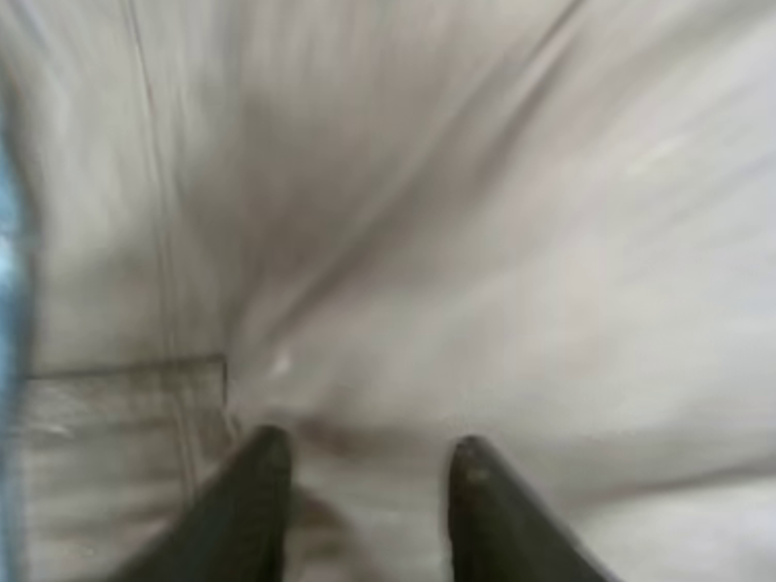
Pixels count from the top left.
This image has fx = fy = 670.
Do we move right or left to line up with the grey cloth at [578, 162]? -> right
